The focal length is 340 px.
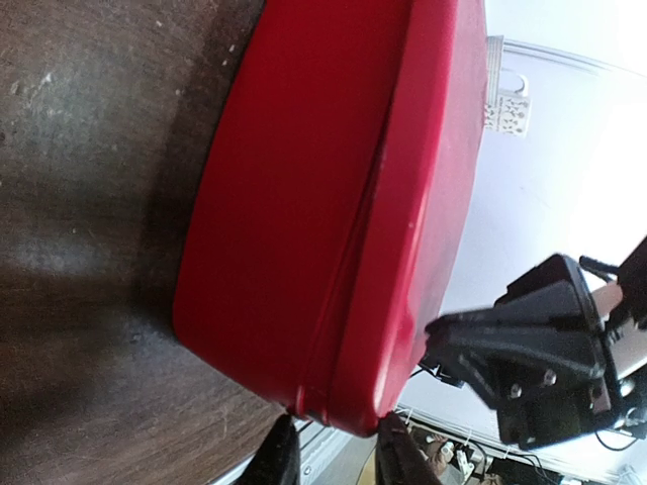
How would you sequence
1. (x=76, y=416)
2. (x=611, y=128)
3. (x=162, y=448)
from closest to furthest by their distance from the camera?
(x=76, y=416), (x=162, y=448), (x=611, y=128)

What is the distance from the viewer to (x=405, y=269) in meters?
0.073

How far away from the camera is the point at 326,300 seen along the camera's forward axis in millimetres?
80

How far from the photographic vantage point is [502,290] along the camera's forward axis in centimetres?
74.5

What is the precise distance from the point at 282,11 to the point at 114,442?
0.506ft

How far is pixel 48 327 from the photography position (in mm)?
64

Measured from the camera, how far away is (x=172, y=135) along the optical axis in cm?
8.6

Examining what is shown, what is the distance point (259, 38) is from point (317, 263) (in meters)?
0.074

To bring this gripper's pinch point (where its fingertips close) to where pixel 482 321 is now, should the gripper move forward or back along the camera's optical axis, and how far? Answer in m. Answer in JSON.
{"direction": "forward", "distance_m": 0.035}

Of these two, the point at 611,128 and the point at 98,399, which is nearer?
the point at 98,399

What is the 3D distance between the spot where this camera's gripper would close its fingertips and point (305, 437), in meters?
0.195

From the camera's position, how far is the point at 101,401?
0.270 ft

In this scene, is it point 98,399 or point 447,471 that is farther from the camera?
point 447,471

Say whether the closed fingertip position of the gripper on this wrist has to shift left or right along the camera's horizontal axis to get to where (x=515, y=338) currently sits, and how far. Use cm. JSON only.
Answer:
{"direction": "right", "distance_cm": 7.4}

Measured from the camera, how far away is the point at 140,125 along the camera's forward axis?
0.075 meters

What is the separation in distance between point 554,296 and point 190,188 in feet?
0.520

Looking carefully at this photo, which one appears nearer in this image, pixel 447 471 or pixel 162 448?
pixel 162 448

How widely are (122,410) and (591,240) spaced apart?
89.8cm

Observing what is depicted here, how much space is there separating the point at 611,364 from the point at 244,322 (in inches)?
6.78

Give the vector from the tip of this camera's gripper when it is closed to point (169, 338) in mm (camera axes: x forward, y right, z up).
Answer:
(12, -57, 23)

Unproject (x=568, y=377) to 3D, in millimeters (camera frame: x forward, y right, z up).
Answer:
(121, 106, -56)

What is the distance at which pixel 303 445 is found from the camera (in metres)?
0.258

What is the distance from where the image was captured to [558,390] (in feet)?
0.424

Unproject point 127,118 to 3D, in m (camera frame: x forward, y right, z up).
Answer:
(0.071, -0.052, 0.034)

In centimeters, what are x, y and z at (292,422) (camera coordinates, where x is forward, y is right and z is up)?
(8.5, -1.1, -4.6)

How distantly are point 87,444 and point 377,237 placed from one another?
110 millimetres

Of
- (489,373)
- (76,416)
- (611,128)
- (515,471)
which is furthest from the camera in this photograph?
(515,471)
